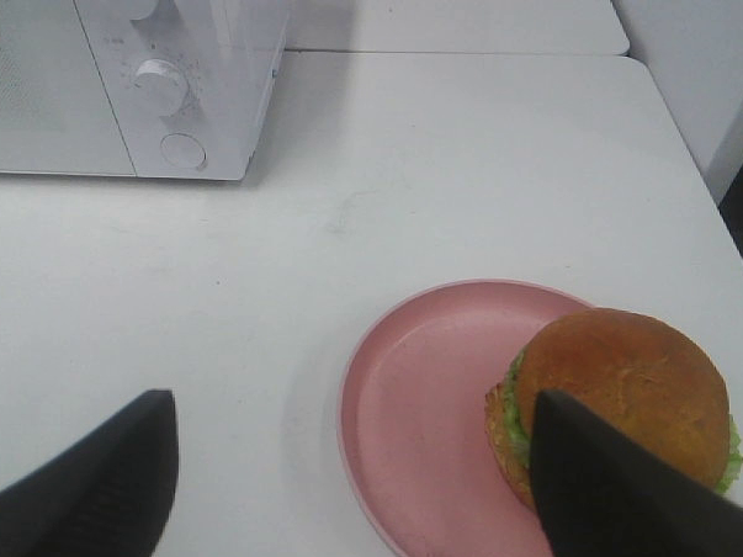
please estimate depth for the pink plate at [434, 493]
Round it. Don't use digits.
Thirty-five centimetres
I need to center on the pink plate at [434, 493]. Shift left or right?
Right
What side-to-side motion aligns the claw with the round button at [181, 150]? Round it. Don't use digits.
Left by thirteen centimetres
does the gripper need to shift right to line up with the burger at [642, 376]
Answer yes or no.
Yes
Which way and how far, horizontally and vertically, to line the fingers up with the microwave at [80, 86]? Round it. Don't use digits.
Left by twenty centimetres / up by four centimetres
Estimate how far from the lens the burger at [642, 376] is. Round it. Don't use digits.
Twenty-eight centimetres
